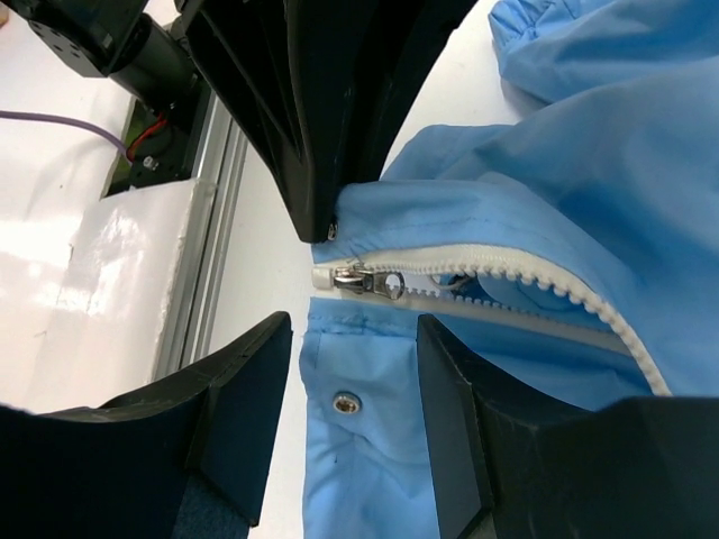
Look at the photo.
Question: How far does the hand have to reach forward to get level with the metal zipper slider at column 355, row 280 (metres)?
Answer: 0.019 metres

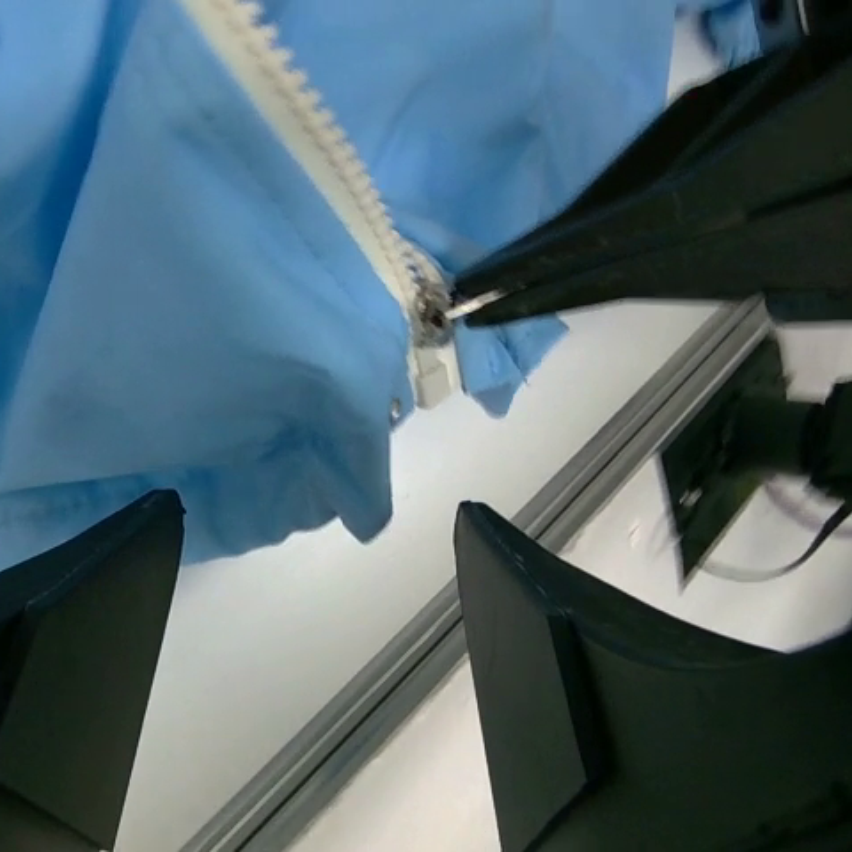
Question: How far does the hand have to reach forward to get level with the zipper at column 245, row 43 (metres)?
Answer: 0.027 metres

